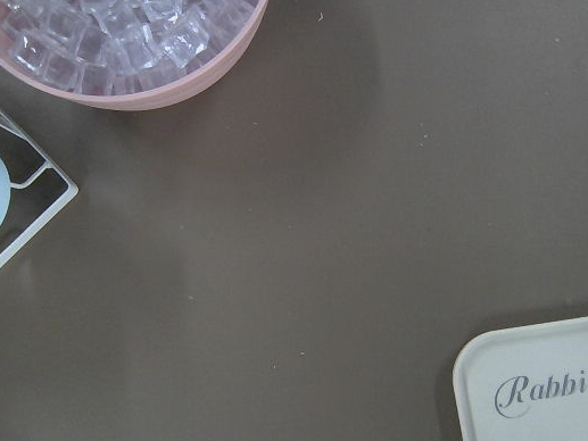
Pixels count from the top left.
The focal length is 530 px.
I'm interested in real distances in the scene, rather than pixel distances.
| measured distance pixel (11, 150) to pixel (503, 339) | 38.1 cm |
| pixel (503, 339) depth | 37.4 cm |
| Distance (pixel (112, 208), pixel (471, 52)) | 29.5 cm |
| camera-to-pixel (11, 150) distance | 38.9 cm |
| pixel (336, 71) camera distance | 40.3 cm |
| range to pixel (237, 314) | 38.0 cm |
